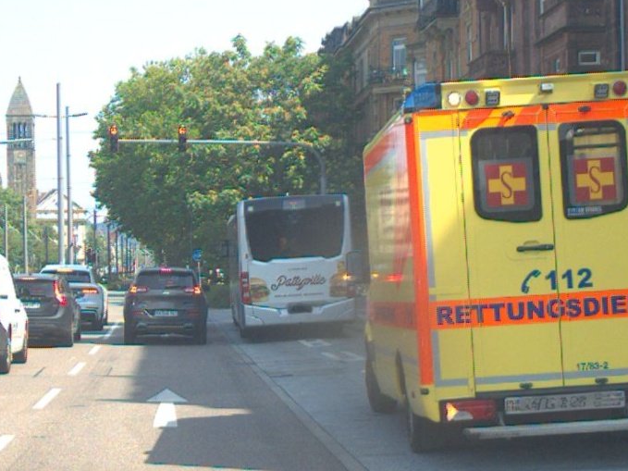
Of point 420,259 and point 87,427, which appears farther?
point 87,427

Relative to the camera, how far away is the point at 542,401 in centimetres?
1111

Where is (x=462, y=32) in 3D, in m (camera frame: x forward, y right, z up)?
(65.23, 6.37, 8.33)

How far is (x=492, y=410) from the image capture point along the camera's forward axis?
1119 centimetres

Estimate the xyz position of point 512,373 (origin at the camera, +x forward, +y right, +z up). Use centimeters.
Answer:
(1125, 147, -98)

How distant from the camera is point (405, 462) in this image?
38.4 ft

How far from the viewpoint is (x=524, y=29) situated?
54.3 meters

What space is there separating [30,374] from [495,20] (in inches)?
1532

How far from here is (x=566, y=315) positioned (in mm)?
11181

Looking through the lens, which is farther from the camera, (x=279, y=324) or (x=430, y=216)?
(x=279, y=324)

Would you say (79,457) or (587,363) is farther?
(79,457)

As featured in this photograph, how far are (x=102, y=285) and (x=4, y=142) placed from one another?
9.49 m

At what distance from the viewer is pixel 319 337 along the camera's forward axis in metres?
32.8

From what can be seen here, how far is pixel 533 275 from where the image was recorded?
437 inches

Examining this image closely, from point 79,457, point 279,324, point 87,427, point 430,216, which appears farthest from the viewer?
point 279,324

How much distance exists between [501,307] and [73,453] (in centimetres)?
377

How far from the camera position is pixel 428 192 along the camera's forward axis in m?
11.1

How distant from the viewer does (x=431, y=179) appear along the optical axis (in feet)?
36.5

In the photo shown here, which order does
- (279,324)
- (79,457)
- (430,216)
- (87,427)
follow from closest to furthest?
1. (430,216)
2. (79,457)
3. (87,427)
4. (279,324)

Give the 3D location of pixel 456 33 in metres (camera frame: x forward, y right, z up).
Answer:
(66.34, 6.21, 8.44)

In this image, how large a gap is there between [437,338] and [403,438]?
8.65ft

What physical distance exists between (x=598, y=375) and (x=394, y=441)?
262 cm

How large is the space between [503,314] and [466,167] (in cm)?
388
